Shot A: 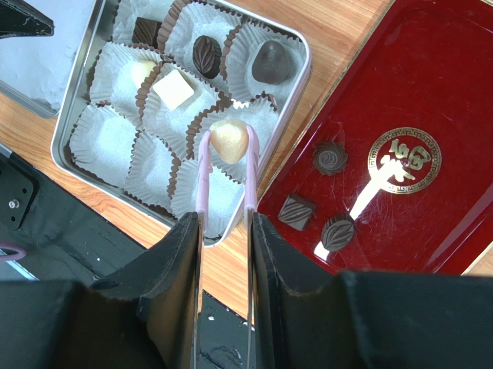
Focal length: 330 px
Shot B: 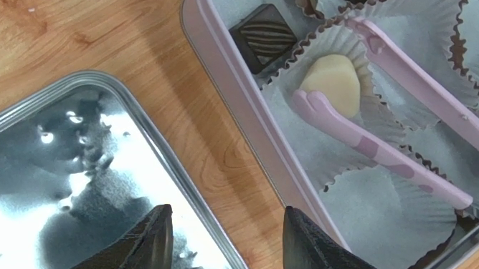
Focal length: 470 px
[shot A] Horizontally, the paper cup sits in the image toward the left.
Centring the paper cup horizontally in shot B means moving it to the left.
